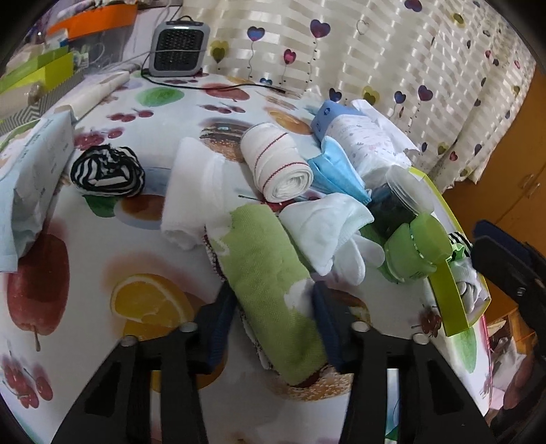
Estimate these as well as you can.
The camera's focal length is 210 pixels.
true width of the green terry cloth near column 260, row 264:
0.039 m
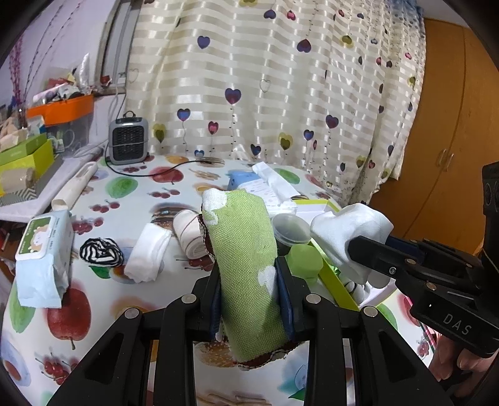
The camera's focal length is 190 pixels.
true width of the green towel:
0.029 m
